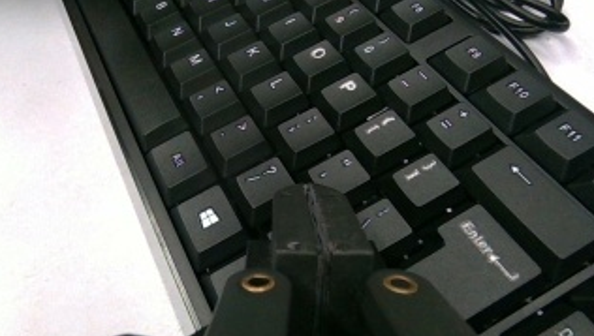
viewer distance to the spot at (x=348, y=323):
0.074 m
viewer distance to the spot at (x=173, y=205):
0.123 m
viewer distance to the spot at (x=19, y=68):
0.181 m
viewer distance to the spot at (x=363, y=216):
0.111 m
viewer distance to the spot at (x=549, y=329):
0.095 m
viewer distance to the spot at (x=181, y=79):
0.145 m
